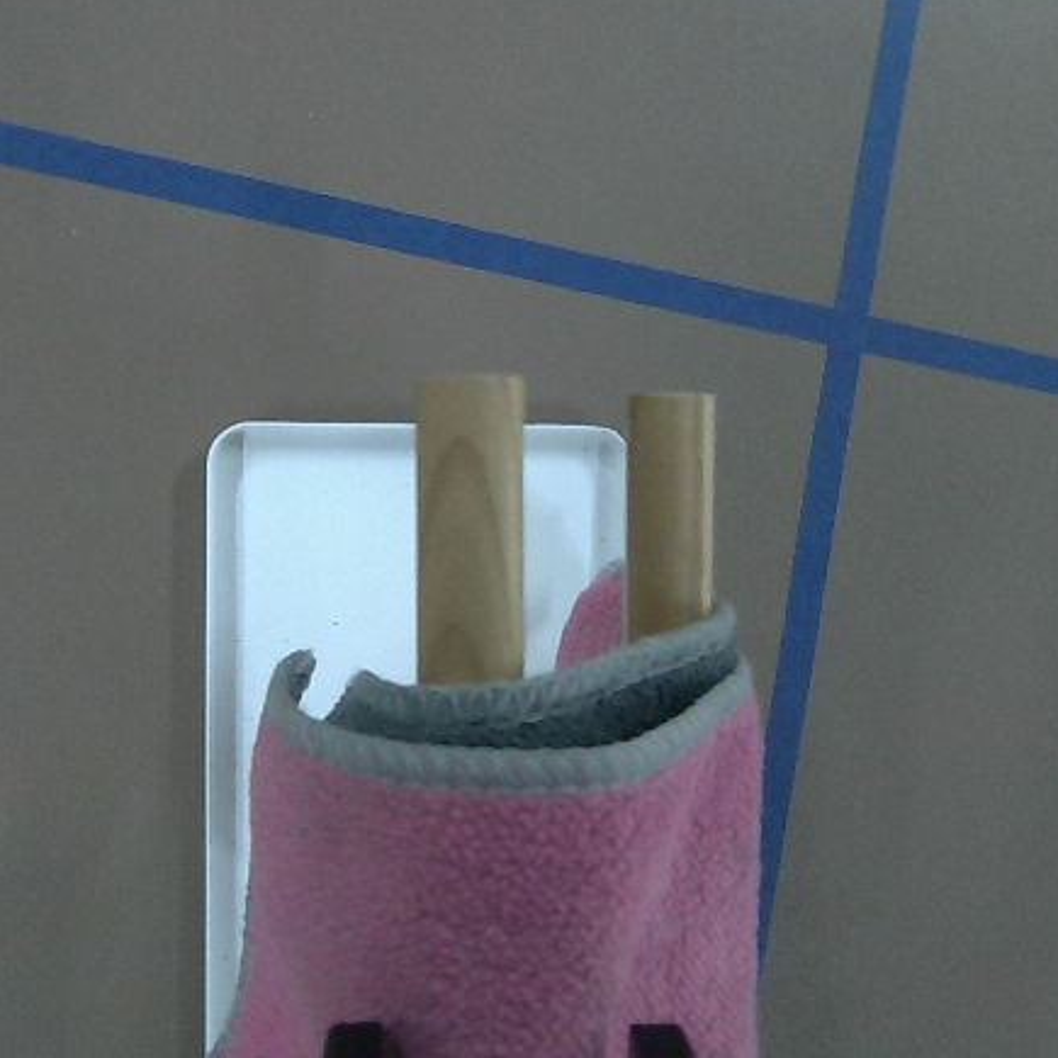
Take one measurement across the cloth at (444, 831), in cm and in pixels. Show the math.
True size ≈ 6.2 cm
Edges: (254, 831), (757, 831)
Apparent size = 757 − 254 = 503 px
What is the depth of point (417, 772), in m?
0.12
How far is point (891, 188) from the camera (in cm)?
30.9
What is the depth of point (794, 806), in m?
0.30
